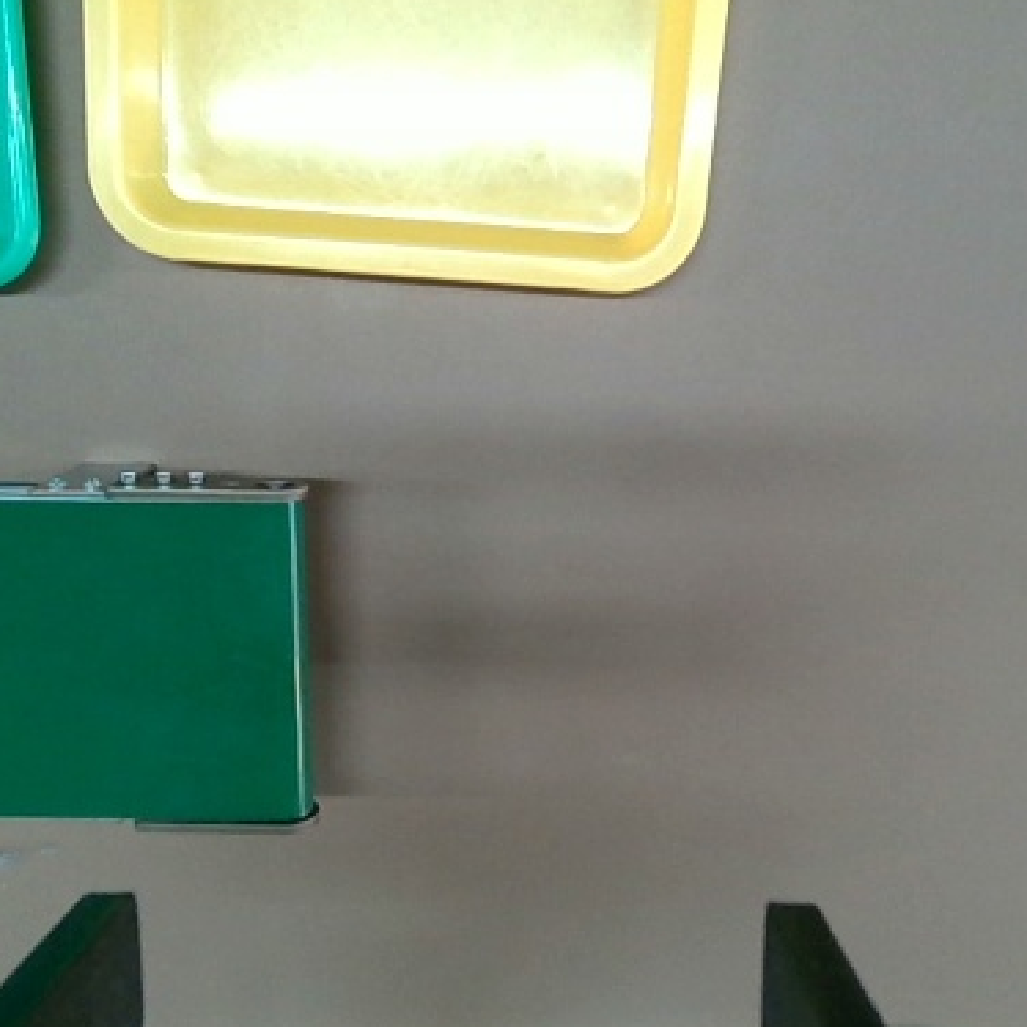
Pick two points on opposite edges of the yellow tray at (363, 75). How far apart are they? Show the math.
True span ≈ 26.3 cm
Opposite edges: (89, 83), (718, 83)
Span in pixels = 718 - 89 = 629 px
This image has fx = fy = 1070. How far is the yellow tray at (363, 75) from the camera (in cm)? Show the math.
Distance from the camera = focal length · true span / span in pixels = 1070 · 26.3 / 629 = 44.7 cm
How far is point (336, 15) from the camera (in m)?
0.460
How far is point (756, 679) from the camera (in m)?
0.541
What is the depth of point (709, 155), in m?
0.453
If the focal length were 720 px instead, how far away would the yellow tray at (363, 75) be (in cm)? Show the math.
Distance from the camera = focal length · true span / span in pixels = 720 · 26.3 / 629 = 30.1 cm
